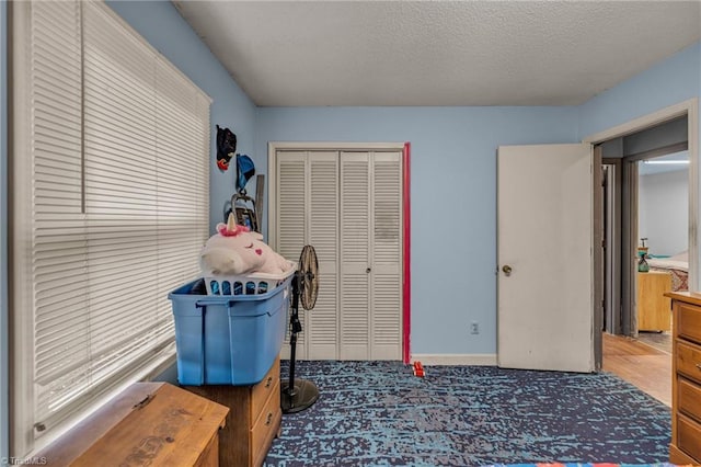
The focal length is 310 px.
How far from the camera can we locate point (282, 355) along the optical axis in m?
3.19

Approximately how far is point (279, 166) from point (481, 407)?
272cm

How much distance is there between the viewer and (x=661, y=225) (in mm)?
6273

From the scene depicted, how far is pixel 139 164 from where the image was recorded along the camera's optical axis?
1.38 metres

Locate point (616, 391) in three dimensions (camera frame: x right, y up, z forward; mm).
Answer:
(2180, -1299, 2582)

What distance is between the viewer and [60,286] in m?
0.99

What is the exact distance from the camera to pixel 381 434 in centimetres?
204

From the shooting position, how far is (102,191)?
1.17m

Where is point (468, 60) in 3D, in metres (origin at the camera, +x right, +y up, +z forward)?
(0.83, 1.22, 2.23)

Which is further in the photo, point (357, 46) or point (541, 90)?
point (541, 90)

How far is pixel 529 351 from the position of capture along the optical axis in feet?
9.78

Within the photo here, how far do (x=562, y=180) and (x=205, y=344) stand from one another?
3196 millimetres

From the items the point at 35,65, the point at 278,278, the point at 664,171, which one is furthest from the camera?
the point at 664,171

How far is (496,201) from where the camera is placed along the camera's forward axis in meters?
3.11

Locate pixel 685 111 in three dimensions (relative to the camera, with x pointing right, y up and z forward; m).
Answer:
(2.20, 0.80, 2.06)

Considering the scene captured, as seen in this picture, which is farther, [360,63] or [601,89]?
[601,89]

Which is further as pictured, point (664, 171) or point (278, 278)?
point (664, 171)

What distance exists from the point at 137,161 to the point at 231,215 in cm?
44

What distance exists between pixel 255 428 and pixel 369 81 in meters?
2.51

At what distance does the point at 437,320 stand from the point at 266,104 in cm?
272

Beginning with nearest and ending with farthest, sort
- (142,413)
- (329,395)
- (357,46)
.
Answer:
(142,413), (357,46), (329,395)

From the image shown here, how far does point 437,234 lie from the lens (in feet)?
10.3

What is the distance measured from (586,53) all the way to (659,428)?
2.58 metres
